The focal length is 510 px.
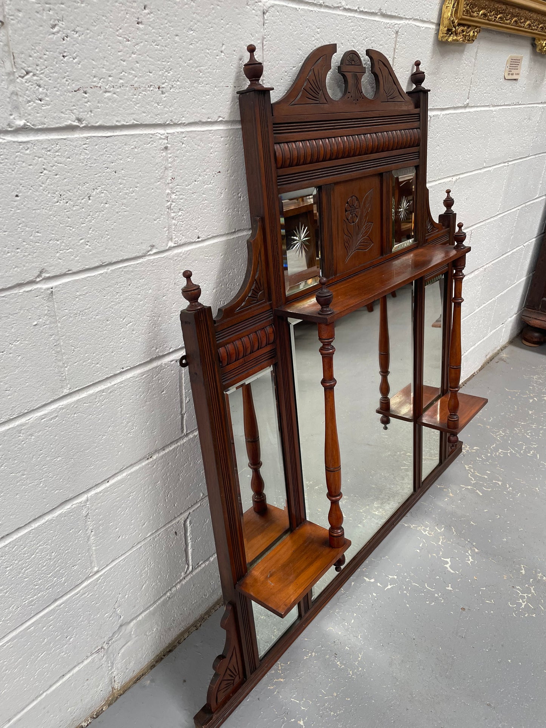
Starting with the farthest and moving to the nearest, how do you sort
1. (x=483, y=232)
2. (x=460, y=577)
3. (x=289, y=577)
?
1. (x=483, y=232)
2. (x=460, y=577)
3. (x=289, y=577)

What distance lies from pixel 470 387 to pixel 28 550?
193cm

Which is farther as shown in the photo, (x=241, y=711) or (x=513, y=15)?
(x=513, y=15)

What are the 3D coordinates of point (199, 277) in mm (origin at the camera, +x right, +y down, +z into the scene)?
(-144, -170, 1007)

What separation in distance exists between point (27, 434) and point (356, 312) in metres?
0.76

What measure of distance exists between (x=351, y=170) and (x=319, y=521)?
84 cm

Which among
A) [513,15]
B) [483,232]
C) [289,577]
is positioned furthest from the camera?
[483,232]

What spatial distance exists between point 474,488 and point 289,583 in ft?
3.00

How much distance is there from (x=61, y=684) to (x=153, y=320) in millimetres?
730

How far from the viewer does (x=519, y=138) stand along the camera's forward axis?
2.10m

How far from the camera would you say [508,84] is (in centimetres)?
188

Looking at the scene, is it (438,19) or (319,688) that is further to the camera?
(438,19)

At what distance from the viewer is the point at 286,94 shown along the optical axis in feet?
3.25

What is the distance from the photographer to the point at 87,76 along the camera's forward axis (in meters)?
0.76

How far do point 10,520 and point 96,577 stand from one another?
0.24 metres

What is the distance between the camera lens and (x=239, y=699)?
3.53ft

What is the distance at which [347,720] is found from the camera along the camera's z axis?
1034 millimetres

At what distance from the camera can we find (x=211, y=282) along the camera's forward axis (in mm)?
1035

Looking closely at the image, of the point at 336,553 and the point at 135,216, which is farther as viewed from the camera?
the point at 336,553

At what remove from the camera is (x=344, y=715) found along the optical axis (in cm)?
104

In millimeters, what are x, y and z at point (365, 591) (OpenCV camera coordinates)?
(238, 588, 1323)

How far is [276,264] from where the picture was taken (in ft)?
3.31

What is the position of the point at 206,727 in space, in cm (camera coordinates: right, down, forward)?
(-13, 72, 101)
